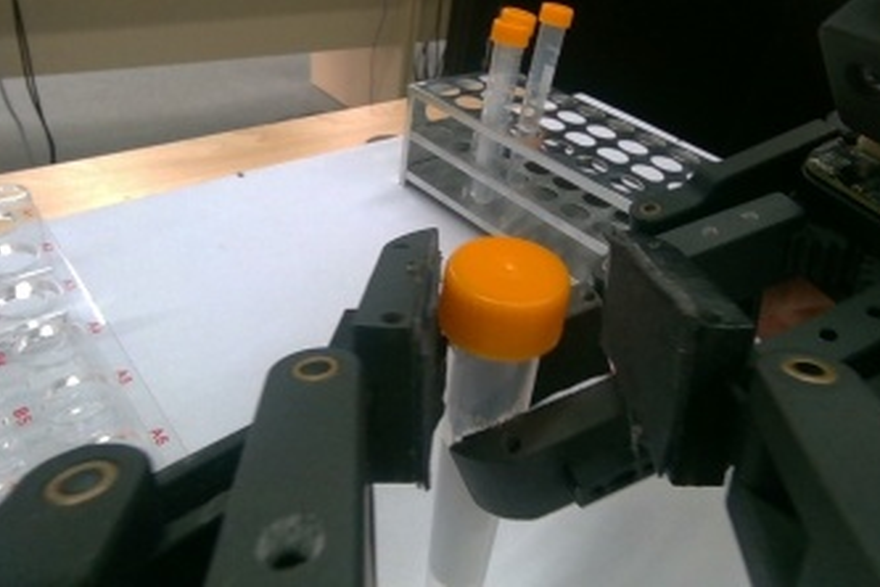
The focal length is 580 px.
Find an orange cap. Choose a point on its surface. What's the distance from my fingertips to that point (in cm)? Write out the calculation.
Where the fingertips would meet: at (515, 279), depth ≈ 11.2 cm
Orange cap: at (506, 289), depth ≈ 8.9 cm
Forward = object depth − fingertip depth = 8.9 − 11.2 = -2.3 cm
Right of the fingertips ≈ -0.3 cm
Down from the fingertips ≈ 0.1 cm
Total distance = √(forward² + right² + down²) = √((-2.3)² + (-0.3)² + 0.1²) = 2.3 cm
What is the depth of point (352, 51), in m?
1.942
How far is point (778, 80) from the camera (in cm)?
100.6
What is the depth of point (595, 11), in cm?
126.5
